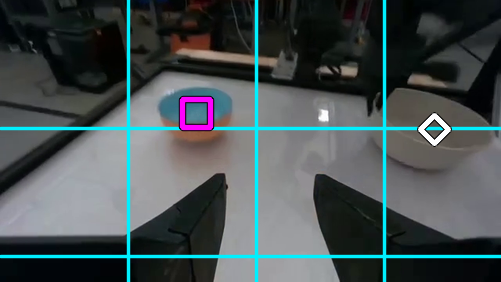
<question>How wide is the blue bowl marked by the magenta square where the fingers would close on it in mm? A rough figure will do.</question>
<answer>about 116 mm</answer>
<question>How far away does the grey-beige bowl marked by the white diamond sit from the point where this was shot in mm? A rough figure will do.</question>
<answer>about 462 mm</answer>
